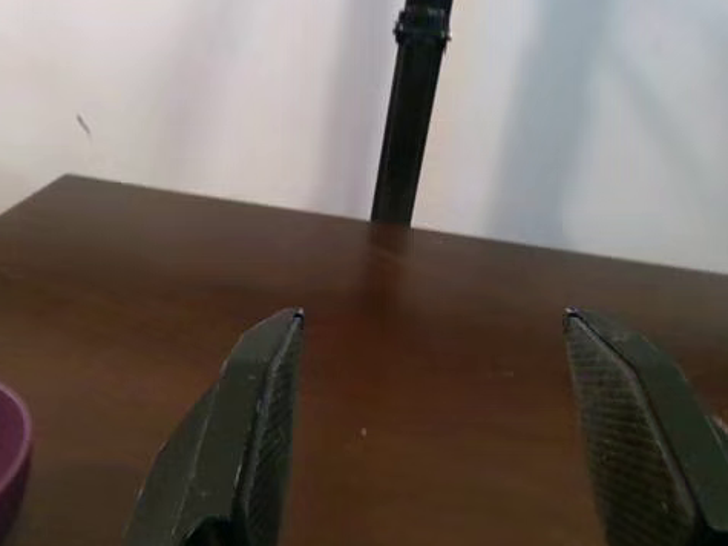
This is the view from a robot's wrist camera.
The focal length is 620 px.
Question: Could you estimate how far the dark post at column 419, row 59 is from the camera, in mm? Leave out the unit.
Answer: 589

Question: Which one's further back, the spot at pixel column 649, row 491 or the spot at pixel column 543, row 187?
Answer: spot at pixel column 543, row 187

Question: Could you estimate how far the spot at pixel column 695, row 523 is from the camera, in mm? Leave out the unit.
Answer: 68

Question: depth of the spot at pixel column 420, row 144
(Unit: mm) Leave out the unit.
Answer: 639

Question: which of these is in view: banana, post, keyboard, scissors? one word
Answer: post

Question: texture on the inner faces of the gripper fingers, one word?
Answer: ribbed

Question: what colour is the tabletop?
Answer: dark reddish brown

